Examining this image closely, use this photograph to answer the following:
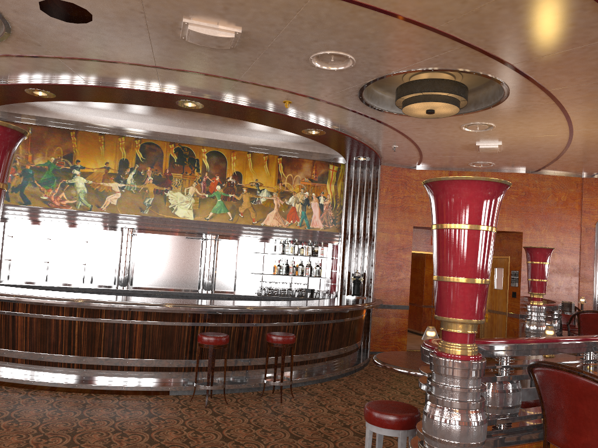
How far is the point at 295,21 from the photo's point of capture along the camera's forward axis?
4.29 m

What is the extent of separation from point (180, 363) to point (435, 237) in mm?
4565

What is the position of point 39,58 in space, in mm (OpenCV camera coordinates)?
(-2772, -1851, 5530)

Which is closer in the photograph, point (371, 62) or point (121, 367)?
point (371, 62)

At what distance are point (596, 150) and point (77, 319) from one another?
7.62m

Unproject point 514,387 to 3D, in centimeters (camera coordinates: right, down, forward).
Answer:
(118, 86, 283)

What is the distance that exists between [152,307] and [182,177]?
3.78 m

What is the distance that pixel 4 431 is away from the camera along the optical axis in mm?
4435

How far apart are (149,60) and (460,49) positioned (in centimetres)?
311

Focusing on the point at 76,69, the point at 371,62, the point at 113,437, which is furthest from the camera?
the point at 76,69

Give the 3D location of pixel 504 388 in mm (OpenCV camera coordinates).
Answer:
(1109, 849, 2798)

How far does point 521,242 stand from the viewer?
31.6 ft

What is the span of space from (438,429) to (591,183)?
9114 mm

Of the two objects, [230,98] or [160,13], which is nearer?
[160,13]

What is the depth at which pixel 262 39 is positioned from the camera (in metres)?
4.69

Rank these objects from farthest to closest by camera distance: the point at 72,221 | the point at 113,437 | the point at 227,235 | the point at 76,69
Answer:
1. the point at 227,235
2. the point at 72,221
3. the point at 76,69
4. the point at 113,437

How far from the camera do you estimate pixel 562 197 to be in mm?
9689

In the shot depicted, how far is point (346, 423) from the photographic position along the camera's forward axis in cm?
530

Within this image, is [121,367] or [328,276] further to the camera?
[328,276]

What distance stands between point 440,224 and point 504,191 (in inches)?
12.2

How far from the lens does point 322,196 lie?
9.77 metres

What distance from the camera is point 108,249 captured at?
8.84m

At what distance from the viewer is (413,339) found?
1198cm
